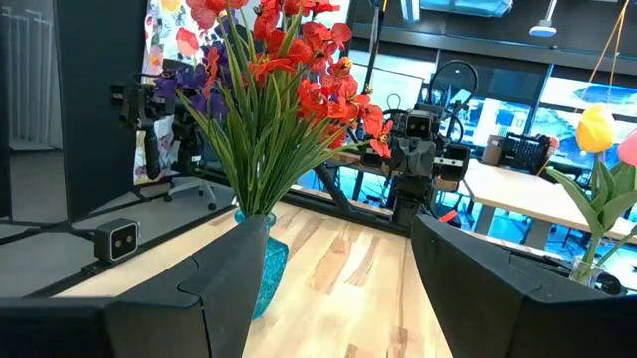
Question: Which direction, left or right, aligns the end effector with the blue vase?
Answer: left

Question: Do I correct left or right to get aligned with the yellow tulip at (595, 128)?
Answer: right

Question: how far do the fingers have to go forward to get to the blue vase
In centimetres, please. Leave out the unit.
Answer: 21.3

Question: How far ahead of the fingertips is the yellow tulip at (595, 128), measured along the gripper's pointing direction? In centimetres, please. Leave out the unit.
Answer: 23.1

